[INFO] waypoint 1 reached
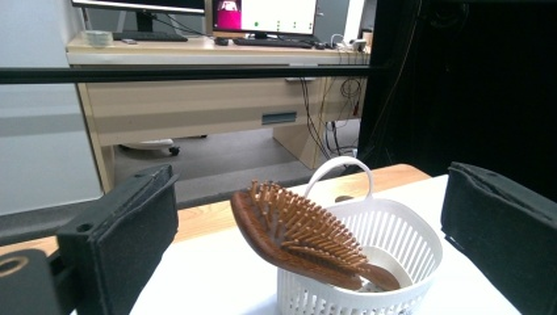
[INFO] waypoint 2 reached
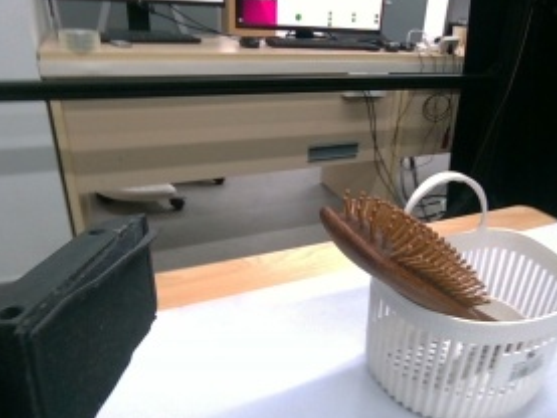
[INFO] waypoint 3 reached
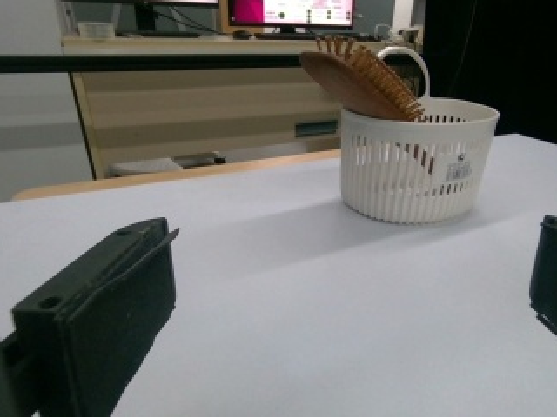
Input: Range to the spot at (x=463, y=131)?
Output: 315 millimeters
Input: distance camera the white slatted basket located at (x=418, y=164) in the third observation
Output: 326 millimeters
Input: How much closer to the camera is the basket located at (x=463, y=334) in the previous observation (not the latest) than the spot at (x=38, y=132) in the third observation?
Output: 1010 millimeters
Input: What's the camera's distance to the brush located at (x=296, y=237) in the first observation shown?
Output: 193 millimeters
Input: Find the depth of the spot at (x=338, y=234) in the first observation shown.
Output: 222 millimeters
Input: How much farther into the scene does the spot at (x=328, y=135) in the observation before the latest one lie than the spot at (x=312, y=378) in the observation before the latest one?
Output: 1251 millimeters
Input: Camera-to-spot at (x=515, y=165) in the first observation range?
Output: 1148 millimeters
